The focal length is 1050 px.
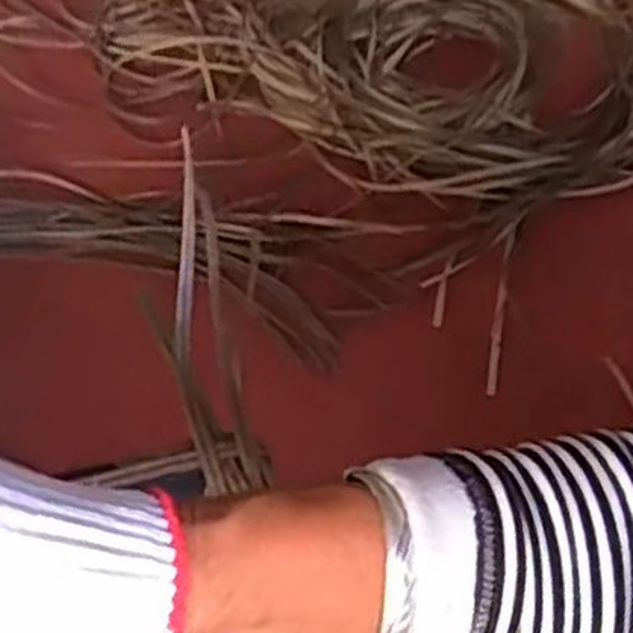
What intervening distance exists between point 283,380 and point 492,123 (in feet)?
1.552

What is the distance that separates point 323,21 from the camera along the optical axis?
1.379 m

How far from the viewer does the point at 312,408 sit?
1.095m

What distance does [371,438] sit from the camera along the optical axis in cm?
110.5

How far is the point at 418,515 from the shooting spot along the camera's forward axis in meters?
0.293

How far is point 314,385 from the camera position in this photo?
1.085m

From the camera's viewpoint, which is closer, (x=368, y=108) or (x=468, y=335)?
(x=468, y=335)

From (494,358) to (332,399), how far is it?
7.01 inches

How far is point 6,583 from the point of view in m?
0.230

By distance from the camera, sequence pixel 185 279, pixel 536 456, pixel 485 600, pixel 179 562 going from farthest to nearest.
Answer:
1. pixel 185 279
2. pixel 536 456
3. pixel 485 600
4. pixel 179 562

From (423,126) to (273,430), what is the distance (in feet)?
1.464

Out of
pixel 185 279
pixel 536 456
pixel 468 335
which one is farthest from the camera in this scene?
pixel 468 335

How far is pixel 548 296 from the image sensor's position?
1155 mm

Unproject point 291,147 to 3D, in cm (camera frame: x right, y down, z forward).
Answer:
(-3.1, -20.6, 128.9)

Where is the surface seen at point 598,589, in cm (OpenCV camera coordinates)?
(8.9, 8.7, 32.9)

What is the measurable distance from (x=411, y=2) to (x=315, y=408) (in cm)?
63.2

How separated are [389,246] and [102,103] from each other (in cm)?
41.1

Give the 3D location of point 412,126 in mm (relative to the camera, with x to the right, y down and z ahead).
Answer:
(118, -233, 1304)

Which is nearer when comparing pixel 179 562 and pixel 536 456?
pixel 179 562

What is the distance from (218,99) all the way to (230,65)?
46 mm

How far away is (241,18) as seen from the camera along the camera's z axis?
1.421 m

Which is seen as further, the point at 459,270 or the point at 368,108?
the point at 368,108

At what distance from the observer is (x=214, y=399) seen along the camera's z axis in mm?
461
